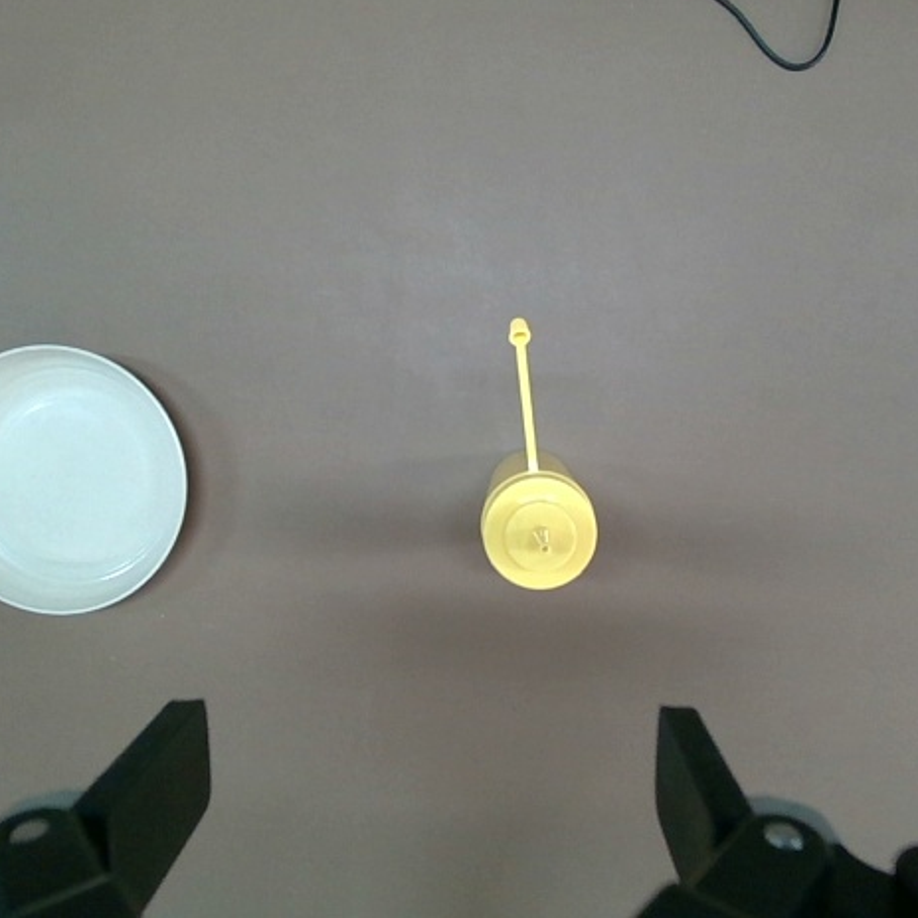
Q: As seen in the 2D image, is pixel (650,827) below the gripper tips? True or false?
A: True.
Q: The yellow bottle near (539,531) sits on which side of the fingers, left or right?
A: Looks like right.
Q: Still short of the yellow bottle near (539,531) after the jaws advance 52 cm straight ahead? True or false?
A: False
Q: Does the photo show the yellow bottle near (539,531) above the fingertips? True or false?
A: True.
